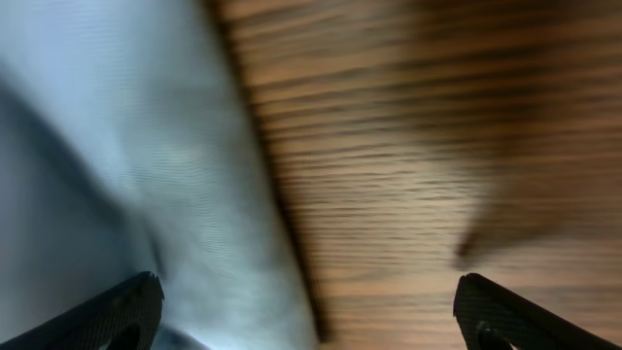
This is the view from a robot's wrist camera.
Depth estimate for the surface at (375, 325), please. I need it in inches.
5.3 in
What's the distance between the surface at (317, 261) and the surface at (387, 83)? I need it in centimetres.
7.3 cm
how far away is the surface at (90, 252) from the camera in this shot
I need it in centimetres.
12.4 cm
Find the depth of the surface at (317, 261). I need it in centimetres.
12.0 cm
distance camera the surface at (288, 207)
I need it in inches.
4.2 in
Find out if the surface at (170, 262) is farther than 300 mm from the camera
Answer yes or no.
No
